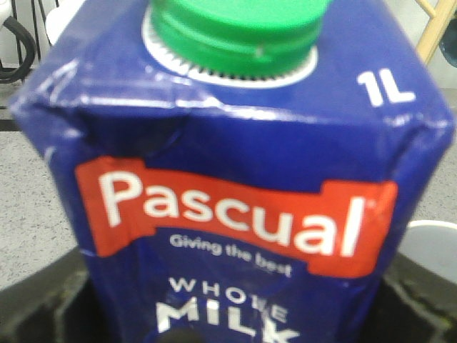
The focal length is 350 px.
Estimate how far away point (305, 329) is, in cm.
7.4
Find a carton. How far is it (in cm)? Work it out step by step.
Pixel: (235, 143)
Edge pixels: (51, 171), (433, 171)
Size in the image = 433 - 51 = 382 px
True size ≈ 5.9 cm
Depth = focal length * true size / size in the image = 350 * 5.9 / 382 = 5.4 cm
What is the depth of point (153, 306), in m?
0.074
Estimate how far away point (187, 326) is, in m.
0.077
